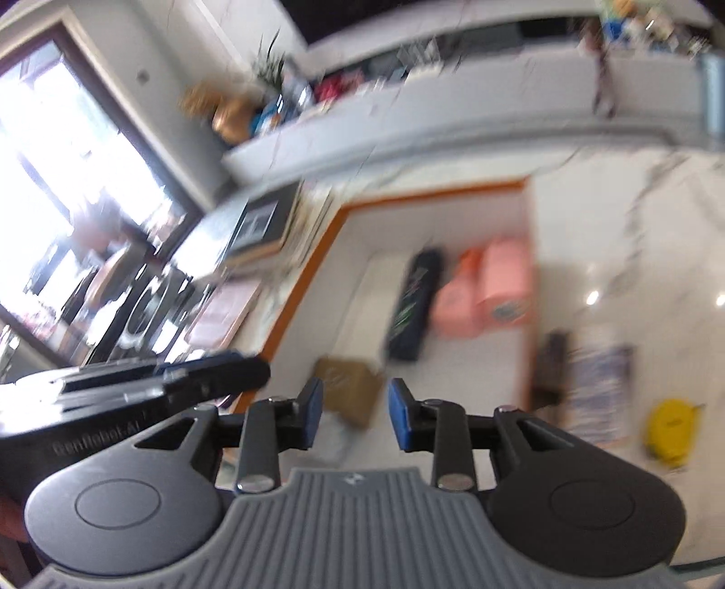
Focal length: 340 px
The spot at (199, 432) and the spot at (256, 48): how much farther off is the second one?

156.8 cm farther.

What's the depth of the spot at (506, 145) in this frame?

About 123.7 cm from the camera.

How far off is the blue-printed flat packet at (598, 390) from whoever took this picture?

19.3 cm or so.

The spot at (500, 163) closer than 80 cm to the lens? True or false?

true

How far apart are the spot at (506, 145) and the blue-printed flat packet at (598, 390) in real space, point to point?

About 136.0 cm apart.

How far away does the spot at (91, 206) sit from the point where this was shot?

Close to 124.3 cm.

Which is nearer to the camera, would you say: the spot at (195, 256) or the spot at (254, 451)?

The spot at (254, 451), I think.

